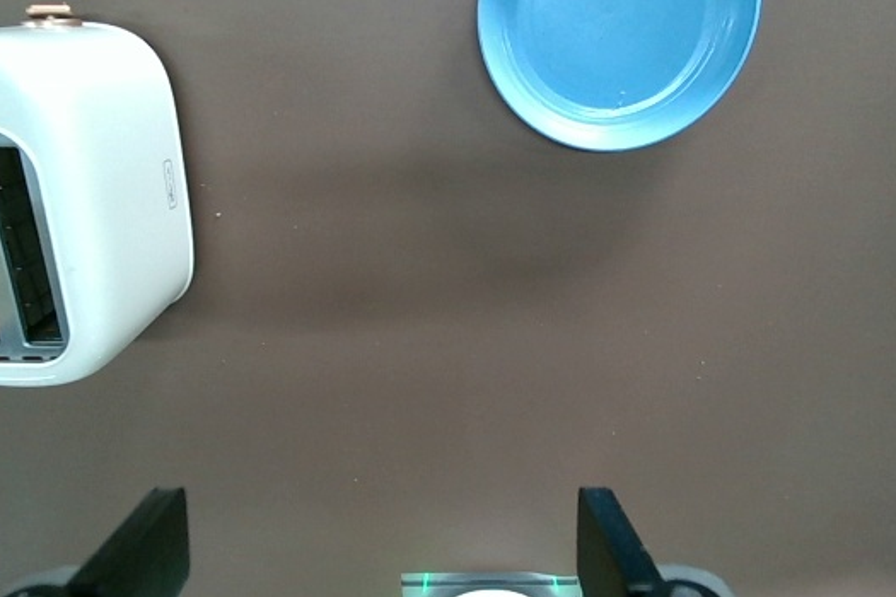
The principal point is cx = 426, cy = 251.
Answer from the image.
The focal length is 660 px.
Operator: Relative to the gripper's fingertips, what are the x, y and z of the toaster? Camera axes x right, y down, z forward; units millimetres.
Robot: (-204, -141, 206)
